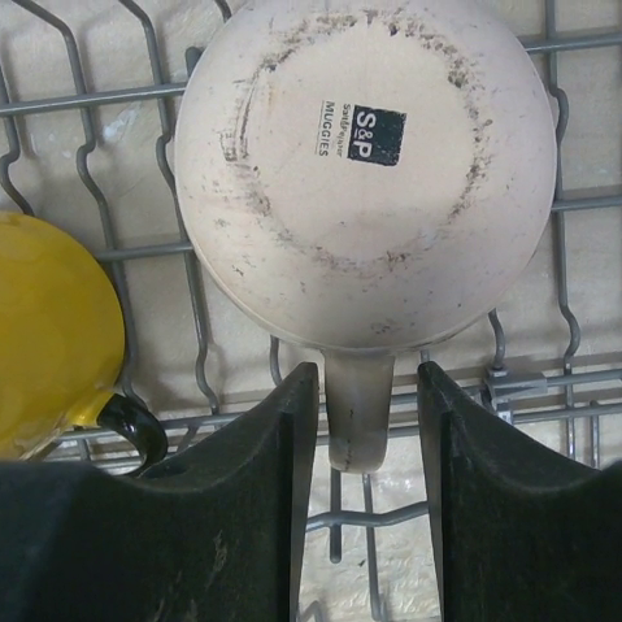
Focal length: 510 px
Input: Turn this photo upside down. Is the yellow-green mug at pixel [34, 314] then to the left or right of the gripper?
Output: Right.
Input: In a mirrored copy of this image, which would be further left, the yellow-green mug at pixel [34, 314] or the tan mug at pixel [366, 148]?
Output: The tan mug.
Input: Which of the yellow-green mug at pixel [34, 314] or the tan mug at pixel [366, 148] could a straight wire from the camera reach using the shorter length?
Output: The tan mug.
